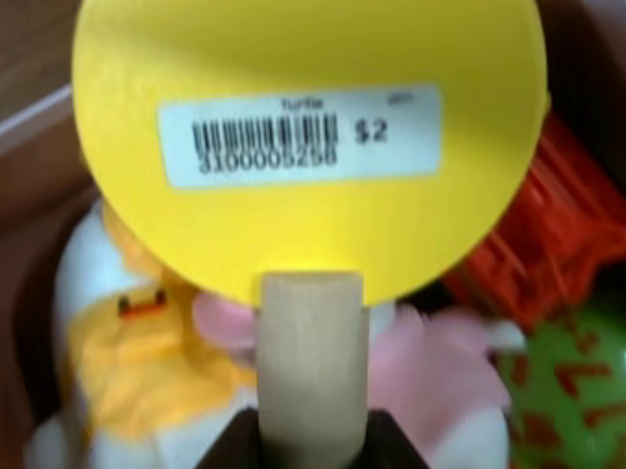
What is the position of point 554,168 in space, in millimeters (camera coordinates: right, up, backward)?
(62, 17, -152)

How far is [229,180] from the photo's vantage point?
0.077m

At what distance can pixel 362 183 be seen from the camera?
0.078m

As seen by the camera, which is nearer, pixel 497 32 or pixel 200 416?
pixel 497 32

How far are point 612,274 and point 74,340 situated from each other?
0.520 feet

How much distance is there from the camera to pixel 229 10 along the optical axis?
0.073 m

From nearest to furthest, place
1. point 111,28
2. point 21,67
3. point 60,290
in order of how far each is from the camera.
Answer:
point 111,28
point 60,290
point 21,67

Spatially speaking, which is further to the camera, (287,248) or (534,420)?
(534,420)

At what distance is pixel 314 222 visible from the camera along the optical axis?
7.9 centimetres

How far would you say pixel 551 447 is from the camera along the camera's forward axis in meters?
0.168

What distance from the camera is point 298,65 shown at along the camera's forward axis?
74mm

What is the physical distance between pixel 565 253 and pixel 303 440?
3.89 inches

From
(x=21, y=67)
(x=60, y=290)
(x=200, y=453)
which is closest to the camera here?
(x=200, y=453)

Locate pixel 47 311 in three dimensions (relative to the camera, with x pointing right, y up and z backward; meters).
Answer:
(-0.092, -0.027, -0.209)

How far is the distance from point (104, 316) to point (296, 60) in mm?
116

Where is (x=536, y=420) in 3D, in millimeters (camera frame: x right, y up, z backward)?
(63, -52, -167)

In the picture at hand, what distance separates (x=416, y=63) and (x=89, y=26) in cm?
4.0

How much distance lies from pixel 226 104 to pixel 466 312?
11.5 centimetres

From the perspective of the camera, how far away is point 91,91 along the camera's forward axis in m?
0.074

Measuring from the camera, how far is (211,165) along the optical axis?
77 millimetres

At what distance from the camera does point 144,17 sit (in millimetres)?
73

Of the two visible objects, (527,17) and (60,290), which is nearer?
(527,17)
